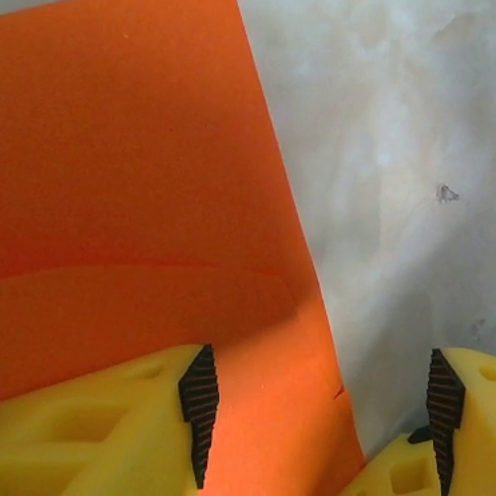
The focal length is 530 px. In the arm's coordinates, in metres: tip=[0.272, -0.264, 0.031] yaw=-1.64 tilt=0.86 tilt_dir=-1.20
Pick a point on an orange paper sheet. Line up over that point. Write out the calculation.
Orange paper sheet: pixel (99, 214)
Where the gripper would land: (261, 343)
Error right in the image ≈ -0.031 m
Error up in the image ≈ 0.031 m
Image right, in the arm's axes = (cos(yaw), sin(yaw)) = (cos(-1.64), sin(-1.64)) = (-0.069, -0.998)
Image up, in the arm's axes = (-sin(yaw), cos(yaw)) = (0.998, -0.069)
Move = error right * image right + error up * image up = -0.031 * (-0.069, -0.998) + 0.031 * (0.998, -0.069) = (0.033, 0.029) m
New position = tip + move = (0.272, -0.264) + (0.033, 0.029) = (0.305, -0.235) m
Length of the move = sqrt(0.033^2 + 0.029^2) = 0.044 m
Lined up before moving (within 0.02 m)? 0.044 >= 0.02, so no
